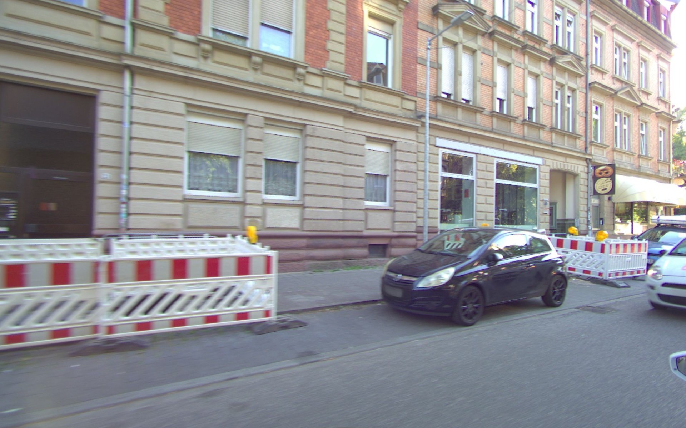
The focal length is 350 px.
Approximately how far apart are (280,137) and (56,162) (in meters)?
4.90

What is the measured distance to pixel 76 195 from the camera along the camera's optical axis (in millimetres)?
7350

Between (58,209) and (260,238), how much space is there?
164 inches

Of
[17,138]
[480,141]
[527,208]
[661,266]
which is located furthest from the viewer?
[527,208]

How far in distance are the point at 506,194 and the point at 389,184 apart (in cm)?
773

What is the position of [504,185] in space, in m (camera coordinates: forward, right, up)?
(16.26, 7.33, 1.38)

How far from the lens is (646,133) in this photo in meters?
21.2

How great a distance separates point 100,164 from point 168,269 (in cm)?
438

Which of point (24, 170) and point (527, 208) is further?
point (527, 208)

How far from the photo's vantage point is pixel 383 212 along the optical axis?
36.7 feet

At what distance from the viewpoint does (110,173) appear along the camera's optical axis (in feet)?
24.4

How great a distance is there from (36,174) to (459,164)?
12703 mm

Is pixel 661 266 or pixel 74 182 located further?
pixel 74 182

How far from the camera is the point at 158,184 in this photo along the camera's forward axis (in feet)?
25.7

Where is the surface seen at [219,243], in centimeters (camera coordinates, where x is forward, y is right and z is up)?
(687, -247, -51)

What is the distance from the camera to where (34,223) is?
23.1 ft

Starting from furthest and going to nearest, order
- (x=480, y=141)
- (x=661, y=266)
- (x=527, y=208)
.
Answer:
1. (x=527, y=208)
2. (x=480, y=141)
3. (x=661, y=266)

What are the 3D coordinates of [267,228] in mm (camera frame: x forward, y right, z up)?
(9211, -2040, -292)

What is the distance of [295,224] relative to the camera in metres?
9.58

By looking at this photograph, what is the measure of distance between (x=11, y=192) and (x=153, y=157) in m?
2.58

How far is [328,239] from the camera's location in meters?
9.97

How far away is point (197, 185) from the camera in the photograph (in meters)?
8.60
